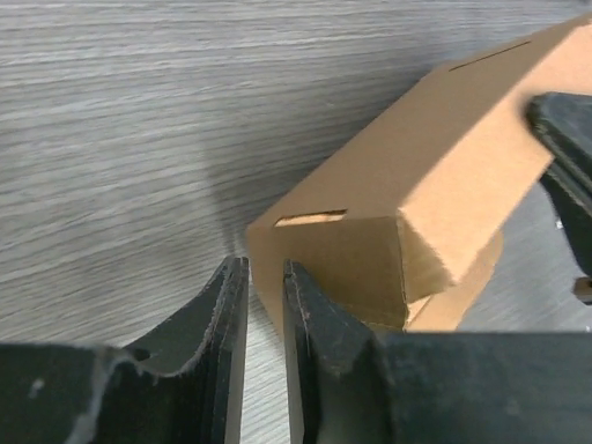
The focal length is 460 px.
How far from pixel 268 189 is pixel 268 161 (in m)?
0.012

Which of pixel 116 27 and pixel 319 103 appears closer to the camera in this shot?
pixel 116 27

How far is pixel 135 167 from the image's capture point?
166mm

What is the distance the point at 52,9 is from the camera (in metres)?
0.148

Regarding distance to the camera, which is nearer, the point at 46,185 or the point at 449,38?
the point at 46,185

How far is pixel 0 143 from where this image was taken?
0.141m

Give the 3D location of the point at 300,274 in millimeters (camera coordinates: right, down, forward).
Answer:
(1, 14, 124)

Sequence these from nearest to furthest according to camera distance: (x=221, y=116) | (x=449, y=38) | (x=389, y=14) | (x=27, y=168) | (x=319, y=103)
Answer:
(x=27, y=168)
(x=221, y=116)
(x=319, y=103)
(x=389, y=14)
(x=449, y=38)

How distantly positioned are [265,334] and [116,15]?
142 millimetres

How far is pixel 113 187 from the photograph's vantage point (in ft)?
0.533

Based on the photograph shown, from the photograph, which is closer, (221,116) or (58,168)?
(58,168)

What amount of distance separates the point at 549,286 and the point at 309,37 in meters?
0.258

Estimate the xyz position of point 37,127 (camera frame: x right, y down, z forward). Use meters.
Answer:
(-0.087, -0.032, 0.147)

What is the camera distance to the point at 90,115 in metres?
0.156

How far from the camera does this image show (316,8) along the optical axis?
0.210 m

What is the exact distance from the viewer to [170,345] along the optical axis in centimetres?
7.7

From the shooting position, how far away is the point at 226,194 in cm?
18.8

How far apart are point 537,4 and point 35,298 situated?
35.1 cm

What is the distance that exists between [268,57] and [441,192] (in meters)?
0.110

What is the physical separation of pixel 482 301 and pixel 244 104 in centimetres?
19.9

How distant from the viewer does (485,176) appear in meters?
0.132

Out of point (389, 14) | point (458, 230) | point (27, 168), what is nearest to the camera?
point (458, 230)

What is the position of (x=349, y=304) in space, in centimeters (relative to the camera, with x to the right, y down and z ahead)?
(1.6, 2.5, 13.9)
